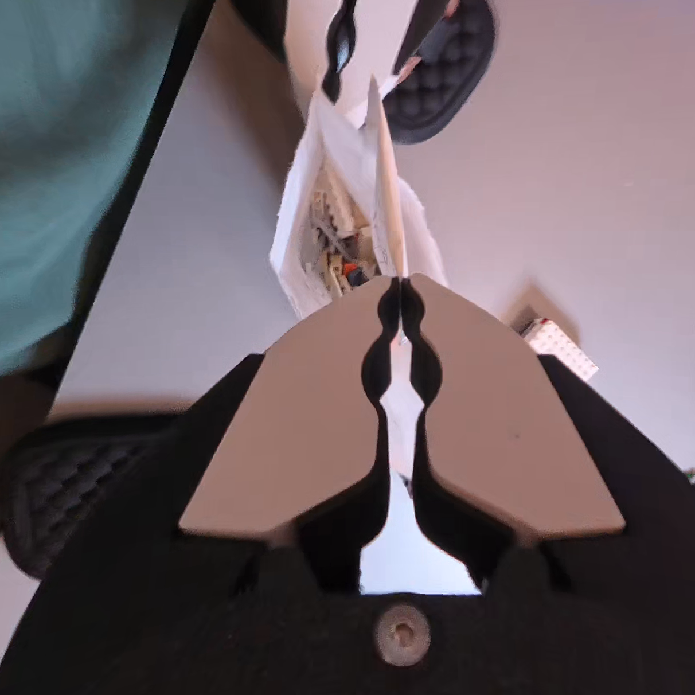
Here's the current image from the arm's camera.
- depth reading for the white paper bag at column 330, row 231 (cm): 27
- depth reading for the spot at pixel column 218, row 253 (cm): 35
- depth reading for the spot at pixel column 313, row 63 (cm): 23
- depth reading for the spot at pixel column 528, row 540 (cm): 6
- depth reading for the spot at pixel column 184, row 442 (cm): 8
- depth reading for the spot at pixel column 556, row 401 (cm): 8
- the spot at pixel column 536, row 532 camera depth (cm): 6
